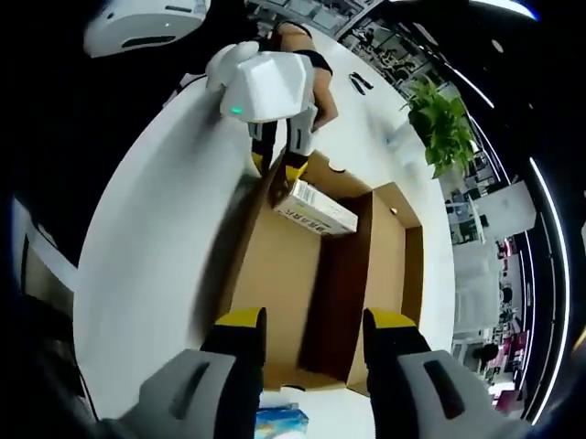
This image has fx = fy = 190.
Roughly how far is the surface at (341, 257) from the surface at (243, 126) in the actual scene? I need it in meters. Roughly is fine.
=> Straight line: 0.29 meters.
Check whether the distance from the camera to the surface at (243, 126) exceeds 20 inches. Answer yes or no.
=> no
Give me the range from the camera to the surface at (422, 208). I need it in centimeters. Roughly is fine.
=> It's roughly 64 centimeters from the lens.
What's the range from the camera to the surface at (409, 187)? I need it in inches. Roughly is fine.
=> Looks like 24 inches.
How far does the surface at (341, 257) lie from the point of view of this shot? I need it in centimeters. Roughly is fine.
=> It's about 29 centimeters away.
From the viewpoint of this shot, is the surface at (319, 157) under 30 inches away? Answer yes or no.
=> yes
